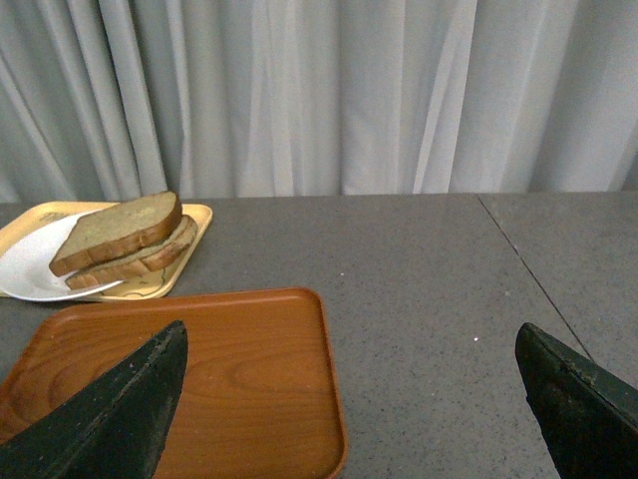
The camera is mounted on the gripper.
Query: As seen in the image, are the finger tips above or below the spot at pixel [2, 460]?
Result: In the image, the finger tips are above the spot at pixel [2, 460].
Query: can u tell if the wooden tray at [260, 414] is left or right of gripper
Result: Left, judging by the image.
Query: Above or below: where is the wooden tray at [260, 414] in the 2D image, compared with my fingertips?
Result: In the 2D image, the wooden tray at [260, 414] is below the fingertips.
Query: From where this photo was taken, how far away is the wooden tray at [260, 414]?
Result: Roughly 13.5 inches.
